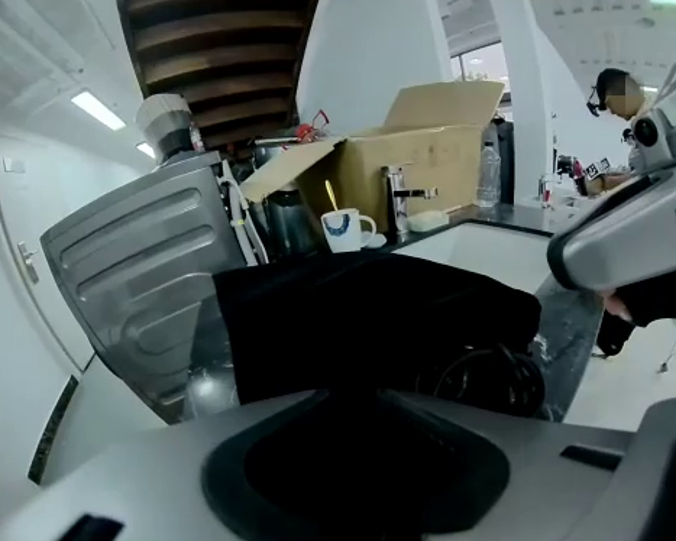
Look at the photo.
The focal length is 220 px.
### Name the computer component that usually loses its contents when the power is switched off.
RAM

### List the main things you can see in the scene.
Mug, tap, sink, open box, plastic bottle, grey ribbed panel, stairs, door, person in a cap

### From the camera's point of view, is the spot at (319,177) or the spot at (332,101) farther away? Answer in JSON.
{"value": "spot at (332,101)"}

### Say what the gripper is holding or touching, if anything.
I can't tell for sure, as a large black shape covers the area in front of the gripper.

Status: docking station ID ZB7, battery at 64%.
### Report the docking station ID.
ZB7

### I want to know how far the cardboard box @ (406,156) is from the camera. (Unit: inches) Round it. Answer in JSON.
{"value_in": 21}

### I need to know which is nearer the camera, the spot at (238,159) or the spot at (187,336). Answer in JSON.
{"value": "spot at (187,336)"}

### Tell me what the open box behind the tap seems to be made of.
It seems to be made of brown cardboard.

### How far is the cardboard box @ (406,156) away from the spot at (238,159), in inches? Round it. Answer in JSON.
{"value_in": 86}

